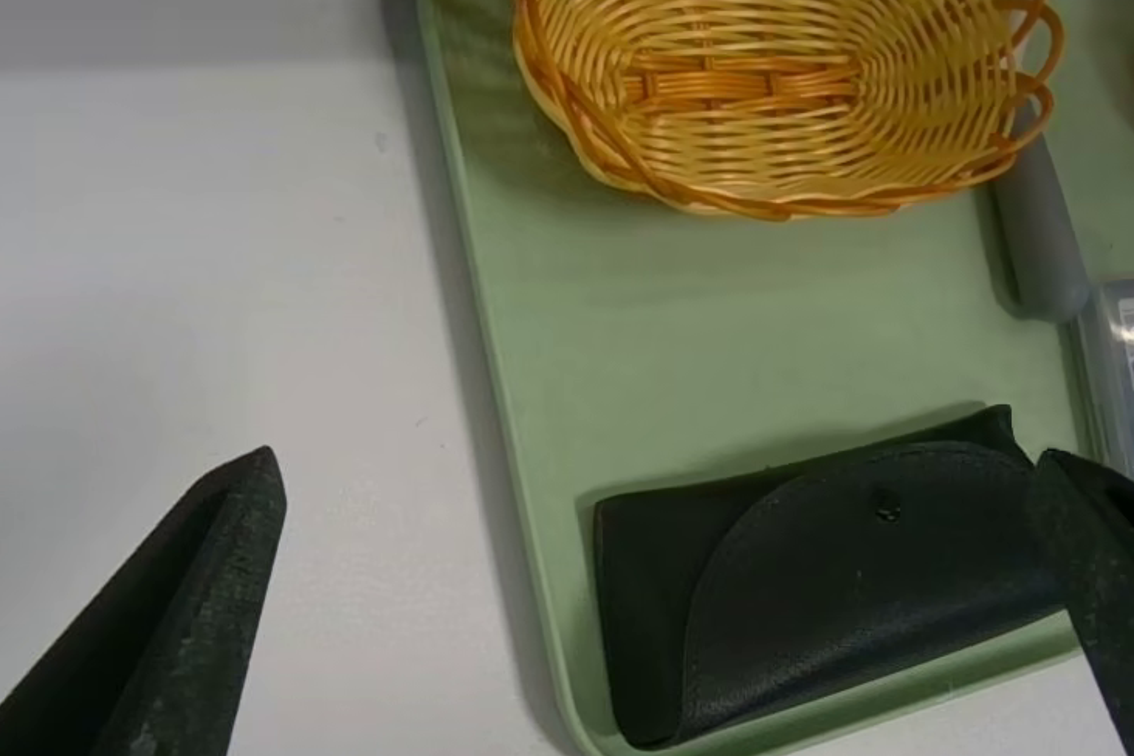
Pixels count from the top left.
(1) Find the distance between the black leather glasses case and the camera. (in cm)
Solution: roughly 27 cm
